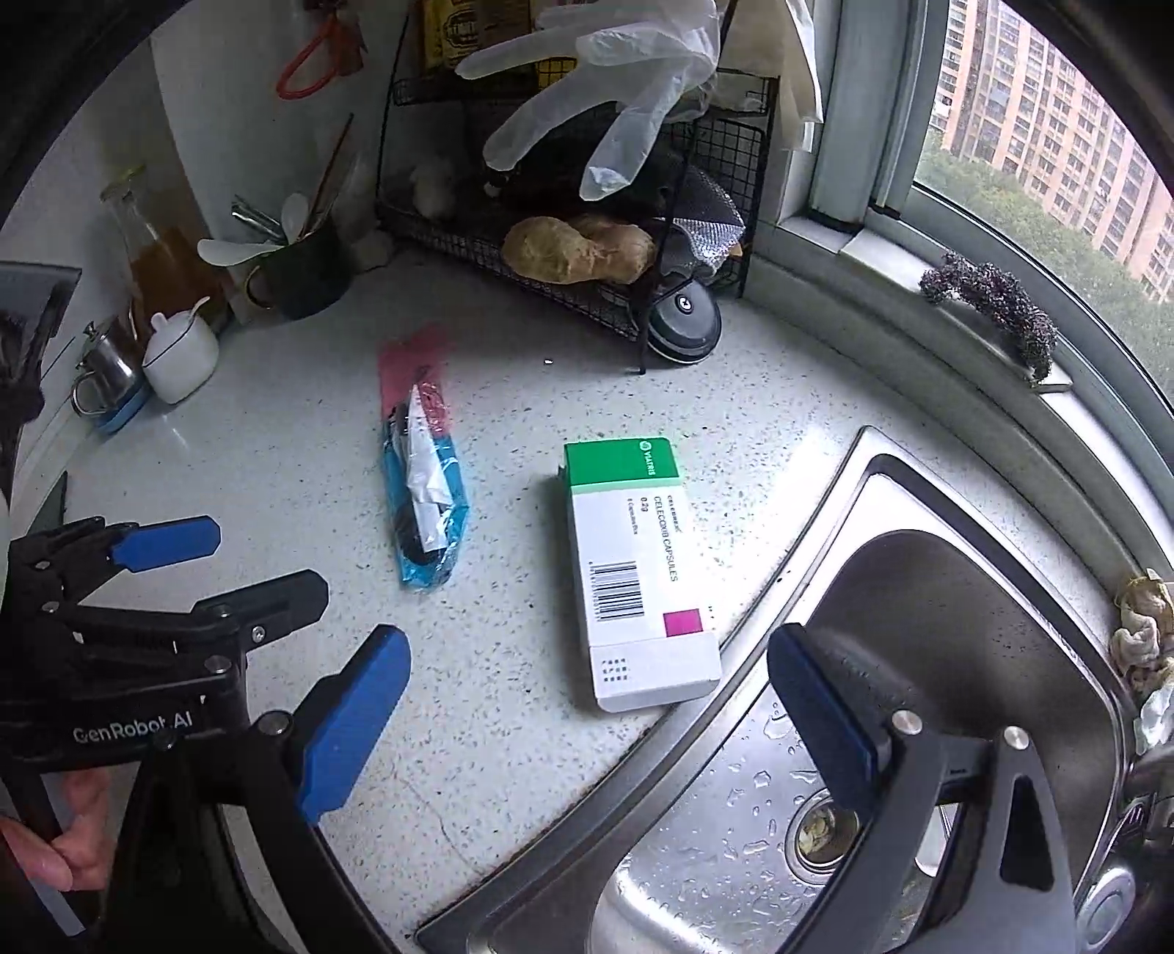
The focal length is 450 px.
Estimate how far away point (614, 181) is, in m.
0.165
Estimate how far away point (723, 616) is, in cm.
20.4
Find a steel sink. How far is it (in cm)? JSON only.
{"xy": [954, 624], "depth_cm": 24.7}
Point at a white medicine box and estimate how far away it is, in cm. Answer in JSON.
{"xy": [639, 573], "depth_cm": 19.2}
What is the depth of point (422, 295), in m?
0.354
